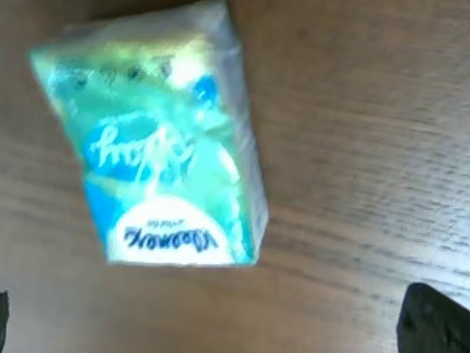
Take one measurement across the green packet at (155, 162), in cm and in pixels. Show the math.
Physical size ~ 7.2 cm
Edge pixels: (128, 18), (175, 264)
Apparent size = sqrt((175 - 128)**2 + (264 - 18)**2) = 250 px
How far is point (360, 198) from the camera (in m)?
0.159
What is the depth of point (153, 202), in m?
0.141
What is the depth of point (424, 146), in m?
0.146
